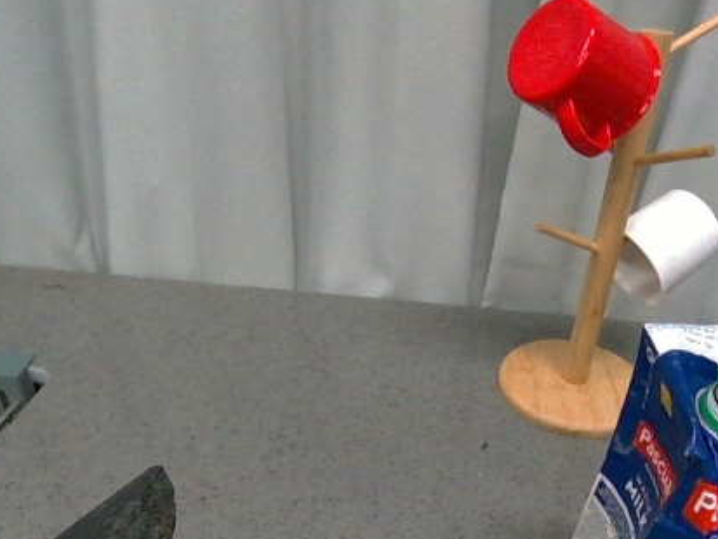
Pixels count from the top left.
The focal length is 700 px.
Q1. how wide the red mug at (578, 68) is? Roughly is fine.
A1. 7 centimeters

